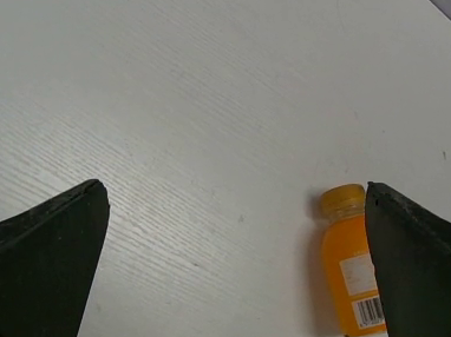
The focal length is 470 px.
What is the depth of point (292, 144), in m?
0.414
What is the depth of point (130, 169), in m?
0.341
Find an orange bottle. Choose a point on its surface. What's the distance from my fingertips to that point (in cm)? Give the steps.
Where the fingertips would meet: pixel (234, 192), depth ≈ 14.9 cm
Orange bottle: pixel (347, 262), depth ≈ 35.9 cm
Ahead = object depth - fingertip depth = 35.9 - 14.9 = 21.0 cm
Right of the fingertips ≈ 8.0 cm
Down from the fingertips ≈ 7.8 cm
Total distance = √(ahead² + right² + down²) = √(21.0² + 8.0² + 7.8²) = 23.8 cm
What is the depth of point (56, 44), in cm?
33.6
